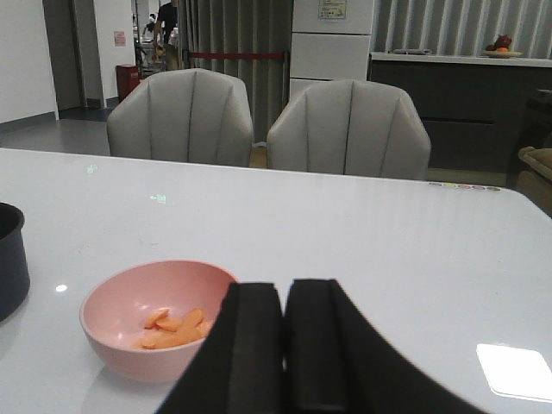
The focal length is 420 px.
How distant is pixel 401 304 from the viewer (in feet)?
1.557

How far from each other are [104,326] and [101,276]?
0.143 metres

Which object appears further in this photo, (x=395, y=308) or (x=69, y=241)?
(x=69, y=241)

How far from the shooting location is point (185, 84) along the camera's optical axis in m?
1.442

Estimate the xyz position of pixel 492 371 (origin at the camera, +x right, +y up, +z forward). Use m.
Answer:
(0.195, -0.155, 0.382)

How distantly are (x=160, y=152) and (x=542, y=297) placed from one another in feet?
3.976

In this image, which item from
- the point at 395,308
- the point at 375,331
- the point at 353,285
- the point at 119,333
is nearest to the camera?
the point at 375,331

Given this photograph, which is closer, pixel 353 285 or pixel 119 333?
pixel 119 333

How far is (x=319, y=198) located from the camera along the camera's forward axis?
2.563ft

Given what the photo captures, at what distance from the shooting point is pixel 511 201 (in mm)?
802

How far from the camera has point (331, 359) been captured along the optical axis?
3.41 inches

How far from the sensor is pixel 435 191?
2.774 ft

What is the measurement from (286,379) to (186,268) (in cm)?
36.4

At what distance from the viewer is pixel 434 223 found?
68.8 cm

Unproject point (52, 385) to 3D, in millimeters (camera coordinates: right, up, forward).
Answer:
(-180, -154, 348)

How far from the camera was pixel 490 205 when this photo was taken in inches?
30.61

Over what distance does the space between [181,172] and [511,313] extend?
0.648 meters

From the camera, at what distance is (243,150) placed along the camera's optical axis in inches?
51.90

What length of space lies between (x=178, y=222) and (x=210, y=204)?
86 millimetres

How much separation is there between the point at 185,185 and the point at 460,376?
58.4cm

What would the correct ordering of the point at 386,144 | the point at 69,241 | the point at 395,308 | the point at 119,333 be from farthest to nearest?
the point at 386,144 > the point at 69,241 > the point at 395,308 > the point at 119,333

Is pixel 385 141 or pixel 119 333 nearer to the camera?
pixel 119 333

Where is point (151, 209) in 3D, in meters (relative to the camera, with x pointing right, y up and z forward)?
(-0.202, -0.020, 0.704)
